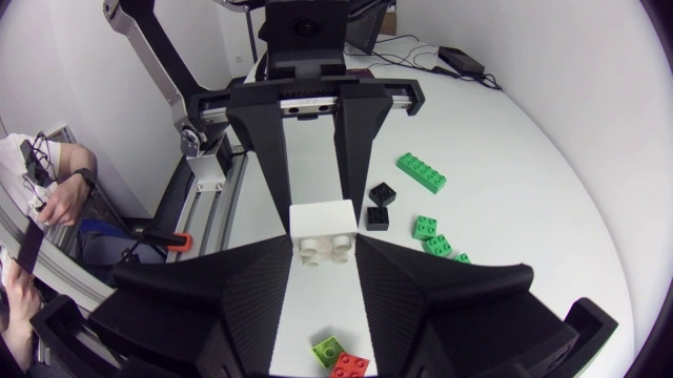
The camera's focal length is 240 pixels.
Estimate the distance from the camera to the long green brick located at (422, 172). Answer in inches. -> That's 15.8 inches.
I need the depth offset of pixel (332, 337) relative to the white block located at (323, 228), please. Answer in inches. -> by 4.6 inches
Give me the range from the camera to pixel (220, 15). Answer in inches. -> Approximately 78.9 inches.
